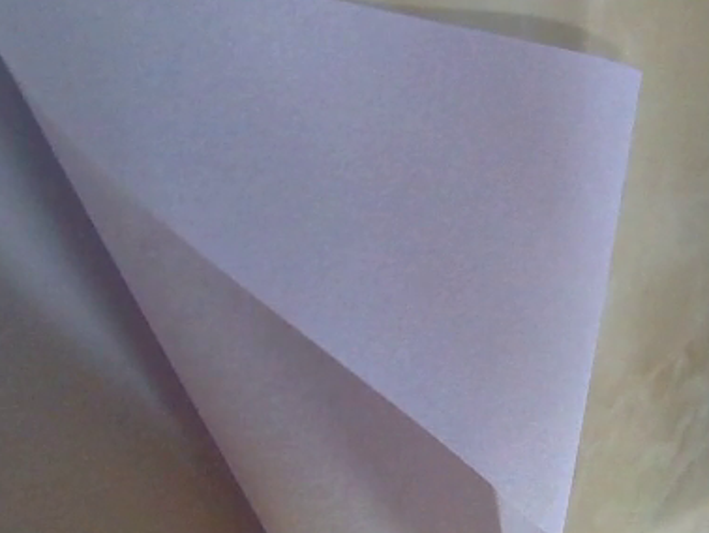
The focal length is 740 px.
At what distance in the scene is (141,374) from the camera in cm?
7.6

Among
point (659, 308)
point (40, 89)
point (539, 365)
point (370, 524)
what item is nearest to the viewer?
point (40, 89)

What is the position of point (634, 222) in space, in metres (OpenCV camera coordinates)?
(0.052, -0.008, 0.134)

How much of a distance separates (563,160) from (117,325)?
0.072m

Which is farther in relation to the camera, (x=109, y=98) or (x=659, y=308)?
(x=659, y=308)

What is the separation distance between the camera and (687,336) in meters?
0.157

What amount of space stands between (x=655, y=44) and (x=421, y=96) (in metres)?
0.059

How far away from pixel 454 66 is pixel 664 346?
0.087 meters

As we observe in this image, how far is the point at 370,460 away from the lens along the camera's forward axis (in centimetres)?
9.2

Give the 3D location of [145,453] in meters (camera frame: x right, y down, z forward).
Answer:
(-0.022, 0.020, 0.078)

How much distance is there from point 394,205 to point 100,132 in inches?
1.45

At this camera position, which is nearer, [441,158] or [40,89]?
[40,89]

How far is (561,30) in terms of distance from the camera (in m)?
0.111

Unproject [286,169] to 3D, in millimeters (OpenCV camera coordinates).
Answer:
(-7, -10, 82)

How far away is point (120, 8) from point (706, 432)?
0.163m

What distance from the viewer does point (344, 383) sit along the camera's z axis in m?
0.090

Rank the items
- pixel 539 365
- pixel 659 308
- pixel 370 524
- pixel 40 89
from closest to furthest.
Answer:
pixel 40 89 < pixel 370 524 < pixel 539 365 < pixel 659 308

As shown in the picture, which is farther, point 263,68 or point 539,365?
point 539,365

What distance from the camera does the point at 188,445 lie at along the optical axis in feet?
0.265

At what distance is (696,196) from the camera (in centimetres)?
14.8

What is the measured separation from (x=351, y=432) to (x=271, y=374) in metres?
0.015

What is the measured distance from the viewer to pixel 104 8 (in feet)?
0.224

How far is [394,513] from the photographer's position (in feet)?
0.296
